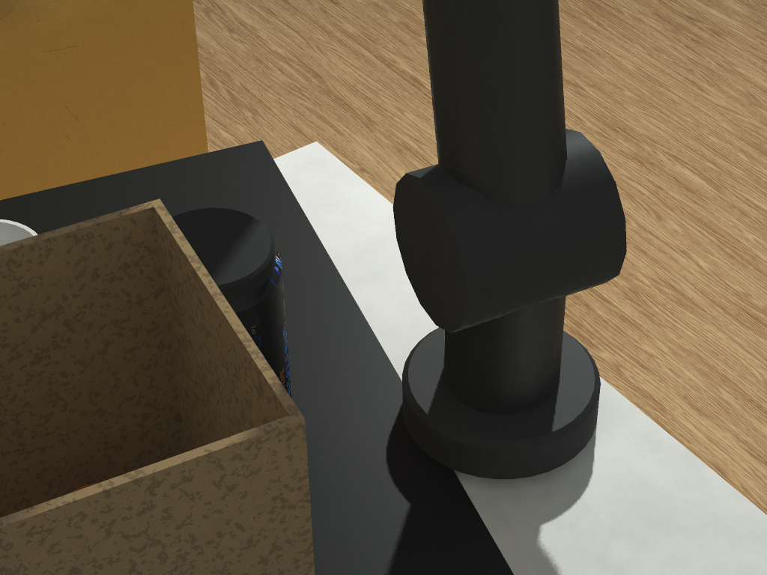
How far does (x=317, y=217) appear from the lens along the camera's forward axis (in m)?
1.265

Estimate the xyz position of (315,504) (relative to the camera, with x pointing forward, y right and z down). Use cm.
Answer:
(103.4, -4.3, 13.9)

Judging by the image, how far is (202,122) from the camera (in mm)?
1553

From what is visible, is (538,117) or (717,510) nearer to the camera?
(538,117)

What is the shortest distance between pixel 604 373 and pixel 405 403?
1305 millimetres

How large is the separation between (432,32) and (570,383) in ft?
0.897

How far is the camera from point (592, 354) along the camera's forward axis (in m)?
2.366

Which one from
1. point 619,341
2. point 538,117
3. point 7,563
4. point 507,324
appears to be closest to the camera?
point 7,563

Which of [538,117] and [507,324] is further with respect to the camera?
[507,324]

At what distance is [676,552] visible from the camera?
1.000m

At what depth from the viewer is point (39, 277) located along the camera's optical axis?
35.67 inches

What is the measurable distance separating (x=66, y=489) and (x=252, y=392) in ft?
0.757

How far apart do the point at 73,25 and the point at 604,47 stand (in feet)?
5.771

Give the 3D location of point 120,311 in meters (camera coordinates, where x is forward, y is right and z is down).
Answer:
(0.947, -0.154, 0.014)

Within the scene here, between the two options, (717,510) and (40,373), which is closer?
(40,373)

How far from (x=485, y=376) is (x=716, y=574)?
186 millimetres

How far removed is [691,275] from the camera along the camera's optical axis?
2.500m

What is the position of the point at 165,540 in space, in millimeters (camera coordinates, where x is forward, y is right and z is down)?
(787, -106, 123)

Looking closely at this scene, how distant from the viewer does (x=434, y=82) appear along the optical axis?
36.76 inches

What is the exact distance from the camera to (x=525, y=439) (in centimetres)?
102.7

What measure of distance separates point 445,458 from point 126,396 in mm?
211

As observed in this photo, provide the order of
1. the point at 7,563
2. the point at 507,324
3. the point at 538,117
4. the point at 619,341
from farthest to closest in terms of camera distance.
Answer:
the point at 619,341
the point at 507,324
the point at 538,117
the point at 7,563

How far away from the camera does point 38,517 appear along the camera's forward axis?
2.424ft
